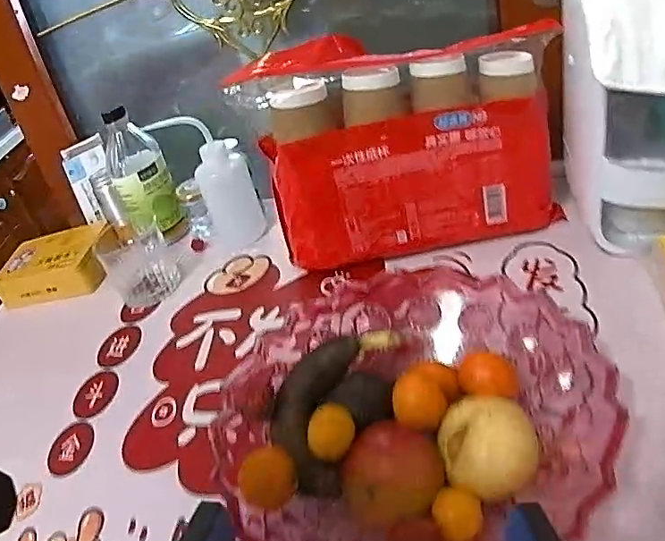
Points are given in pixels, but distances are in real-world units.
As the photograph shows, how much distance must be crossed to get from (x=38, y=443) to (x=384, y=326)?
0.363 metres

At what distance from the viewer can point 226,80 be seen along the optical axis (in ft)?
1.633

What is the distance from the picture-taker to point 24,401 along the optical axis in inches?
20.87

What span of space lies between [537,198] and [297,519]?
39.2 centimetres

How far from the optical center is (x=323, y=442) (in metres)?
0.326

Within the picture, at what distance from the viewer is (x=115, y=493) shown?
408 mm

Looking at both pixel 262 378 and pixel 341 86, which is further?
pixel 341 86

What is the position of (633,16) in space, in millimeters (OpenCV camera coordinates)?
(225, -210, 348)

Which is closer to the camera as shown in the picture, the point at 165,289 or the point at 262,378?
the point at 262,378

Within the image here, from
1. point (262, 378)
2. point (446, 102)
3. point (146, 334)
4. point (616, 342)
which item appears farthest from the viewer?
point (146, 334)

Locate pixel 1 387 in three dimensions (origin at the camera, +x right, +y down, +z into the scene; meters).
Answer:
(-0.402, 0.122, 0.562)

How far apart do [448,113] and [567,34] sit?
147 millimetres

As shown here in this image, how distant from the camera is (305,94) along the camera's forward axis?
47.9 centimetres

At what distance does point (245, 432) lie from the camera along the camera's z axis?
35.6 centimetres

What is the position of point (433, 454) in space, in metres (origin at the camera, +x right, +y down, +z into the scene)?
(0.062, 0.112, 0.316)

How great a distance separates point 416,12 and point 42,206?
1.557 meters

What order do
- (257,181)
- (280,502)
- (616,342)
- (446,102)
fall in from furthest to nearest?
(257,181) > (446,102) > (616,342) > (280,502)

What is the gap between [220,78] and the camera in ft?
2.206

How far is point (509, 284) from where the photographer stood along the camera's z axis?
40.4cm

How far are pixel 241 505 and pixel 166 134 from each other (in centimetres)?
51.0

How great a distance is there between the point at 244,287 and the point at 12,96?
0.485m

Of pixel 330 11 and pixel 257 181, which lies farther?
pixel 257 181

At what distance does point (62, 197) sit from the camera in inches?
30.37
